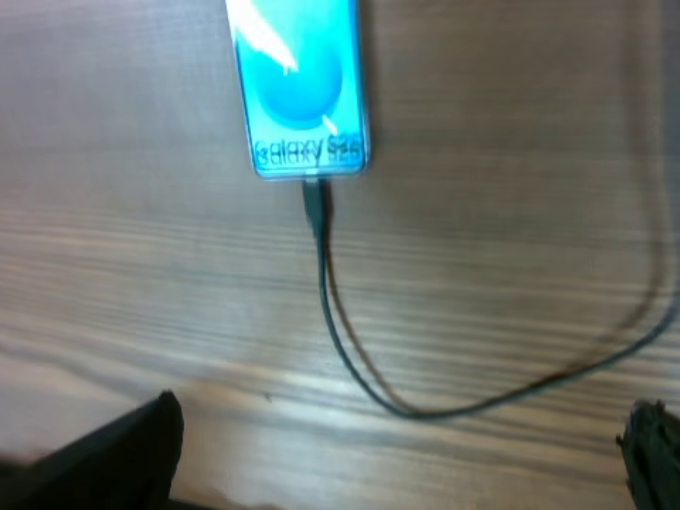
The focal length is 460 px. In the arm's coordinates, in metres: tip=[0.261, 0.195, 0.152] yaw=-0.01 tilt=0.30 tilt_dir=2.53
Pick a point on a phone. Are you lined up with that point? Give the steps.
Phone: at (296, 36)
Spot straight below the gripper: (479, 245)
Error right in the image ≈ -0.097 m
Error up in the image ≈ 0.105 m
Image right, in the arm's axes = (cos(yaw), sin(yaw)) = (cos(-0.01), sin(-0.01)) = (1.000, -0.010)
Image up, in the arm's axes = (-sin(yaw), cos(yaw)) = (0.010, 1.000)
Move = error right · image right + error up · image up = -0.097 · (1.000, -0.010) + 0.105 · (0.010, 1.000) = (-0.096, 0.106) m
Target = tip + move = (0.261, 0.195) + (-0.096, 0.106) = (0.165, 0.301) m
Distance to move = √((-0.096)² + 0.106²) = 0.143 m
Lined up (within 0.02 m)? 0.143 ≥ 0.02, so no
